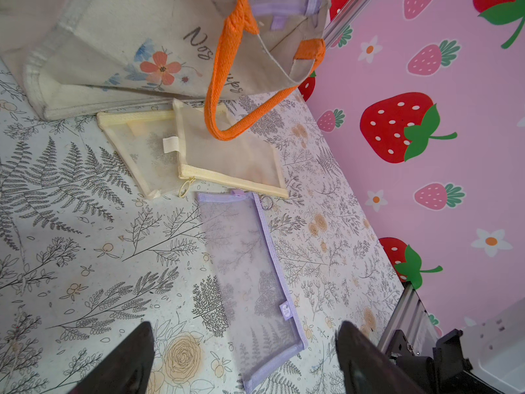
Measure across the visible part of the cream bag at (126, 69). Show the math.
Real size ≈ 32.8 cm
Opposite edges: (10, 69), (312, 69)
Size in pixels = 312 - 10 = 302 px
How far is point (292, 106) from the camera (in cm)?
62.7
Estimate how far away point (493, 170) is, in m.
0.48
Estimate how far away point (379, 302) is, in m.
0.48
